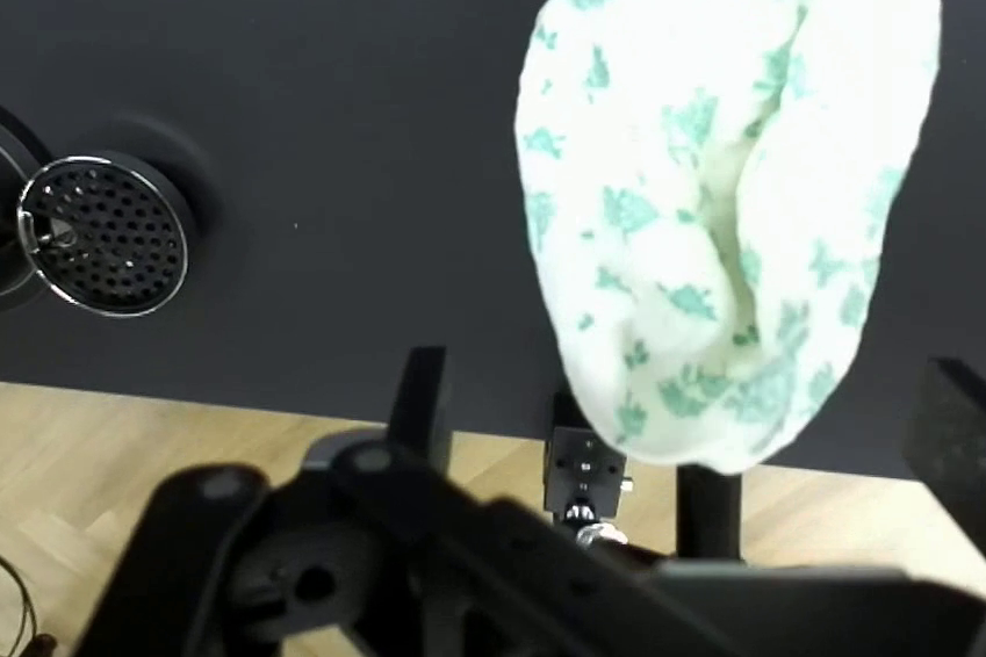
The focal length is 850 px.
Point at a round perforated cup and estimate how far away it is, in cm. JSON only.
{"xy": [105, 215], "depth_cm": 44.1}
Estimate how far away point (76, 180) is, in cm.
43.3
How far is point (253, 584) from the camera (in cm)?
10.6
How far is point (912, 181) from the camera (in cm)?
44.4
